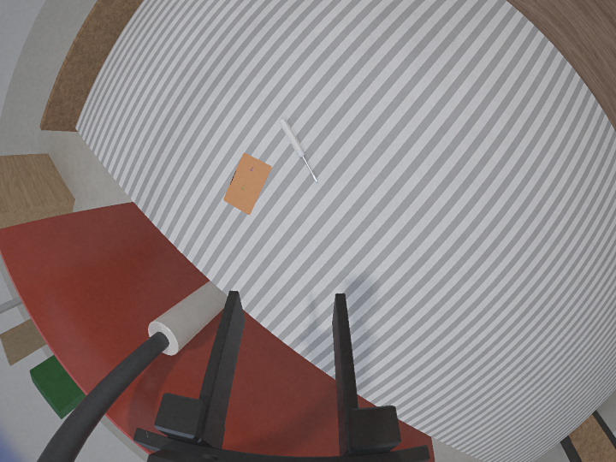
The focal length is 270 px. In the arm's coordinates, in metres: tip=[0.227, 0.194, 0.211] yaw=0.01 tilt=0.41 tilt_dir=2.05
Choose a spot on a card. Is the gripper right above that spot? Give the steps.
Card: at (246, 183)
Spot straight below the gripper: (338, 219)
Offset right in the picture: about -0.144 m
Offset up in the picture: about 0.051 m
Picture right, in the arm's axes = (cos(yaw), sin(yaw)) = (cos(0.01), sin(0.01)) = (1.000, 0.010)
Picture up, in the arm's axes = (-sin(yaw), cos(yaw)) = (-0.010, 1.000)
Move = offset right * picture right + offset up * picture up = -0.144 * (1.000, 0.010) + 0.051 * (-0.010, 1.000) = (-0.145, 0.050) m
Target = tip + move = (0.227, 0.194) + (-0.145, 0.050) = (0.082, 0.244) m
Distance to move = sqrt((-0.145)^2 + 0.050^2) = 0.153 m
Lined up (within 0.02 m)? 0.153 >= 0.02, so no
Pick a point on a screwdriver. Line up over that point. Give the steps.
Screwdriver: at (294, 142)
Spot straight below the gripper: (338, 219)
Offset right in the picture: about -0.065 m
Offset up in the picture: about 0.112 m
Picture right, in the arm's axes = (cos(yaw), sin(yaw)) = (cos(0.01), sin(0.01)) = (1.000, 0.010)
Picture up, in the arm's axes = (-sin(yaw), cos(yaw)) = (-0.010, 1.000)
Move = offset right * picture right + offset up * picture up = -0.065 * (1.000, 0.010) + 0.112 * (-0.010, 1.000) = (-0.066, 0.111) m
Target = tip + move = (0.227, 0.194) + (-0.066, 0.111) = (0.161, 0.305) m
Distance to move = sqrt((-0.066)^2 + 0.111^2) = 0.129 m
Lined up to begin with (within 0.02 m)? 0.129 >= 0.02, so no
